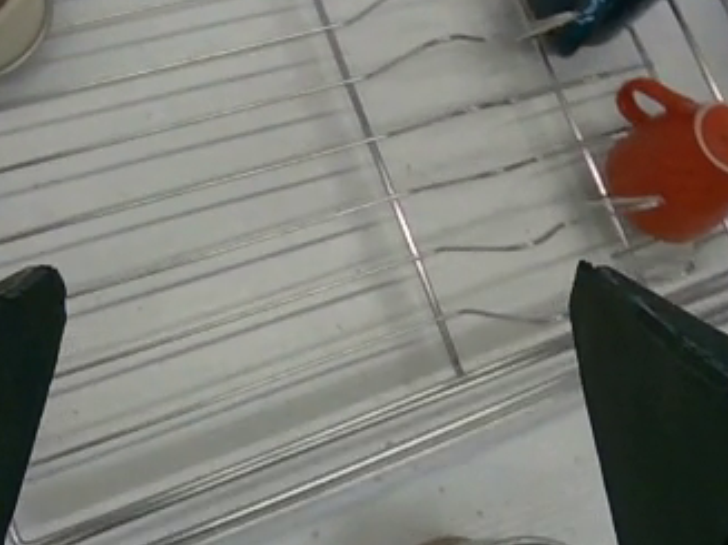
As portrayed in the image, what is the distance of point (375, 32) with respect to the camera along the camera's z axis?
1.460 feet

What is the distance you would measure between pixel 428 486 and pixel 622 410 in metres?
0.282

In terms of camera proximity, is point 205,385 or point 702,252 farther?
point 702,252

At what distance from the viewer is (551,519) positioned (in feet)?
1.351

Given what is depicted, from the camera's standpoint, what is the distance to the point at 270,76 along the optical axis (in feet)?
1.393

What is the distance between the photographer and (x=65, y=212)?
384 millimetres

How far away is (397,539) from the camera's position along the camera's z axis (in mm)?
392

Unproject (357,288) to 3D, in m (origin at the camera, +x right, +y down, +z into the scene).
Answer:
(-0.003, 0.007, 0.412)

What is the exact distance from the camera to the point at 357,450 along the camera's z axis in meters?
0.396

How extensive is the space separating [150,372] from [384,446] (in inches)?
4.28

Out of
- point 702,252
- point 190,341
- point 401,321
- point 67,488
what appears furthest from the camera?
point 702,252

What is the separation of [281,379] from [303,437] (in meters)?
0.027

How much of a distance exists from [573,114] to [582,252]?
0.077 m

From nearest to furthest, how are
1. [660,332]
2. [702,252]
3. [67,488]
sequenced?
[660,332] < [67,488] < [702,252]

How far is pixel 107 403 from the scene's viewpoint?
14.62 inches

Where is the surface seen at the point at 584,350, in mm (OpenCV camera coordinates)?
(36, 13, 146)

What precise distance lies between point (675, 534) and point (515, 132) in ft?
1.184

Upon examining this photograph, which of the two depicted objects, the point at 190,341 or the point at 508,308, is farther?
the point at 508,308

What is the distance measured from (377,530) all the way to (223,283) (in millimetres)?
128

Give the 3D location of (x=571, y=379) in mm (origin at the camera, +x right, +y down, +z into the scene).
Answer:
(100, 51, 426)

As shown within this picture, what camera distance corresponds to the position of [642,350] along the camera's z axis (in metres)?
0.120

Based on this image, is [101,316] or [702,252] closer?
[101,316]

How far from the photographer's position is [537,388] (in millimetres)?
415
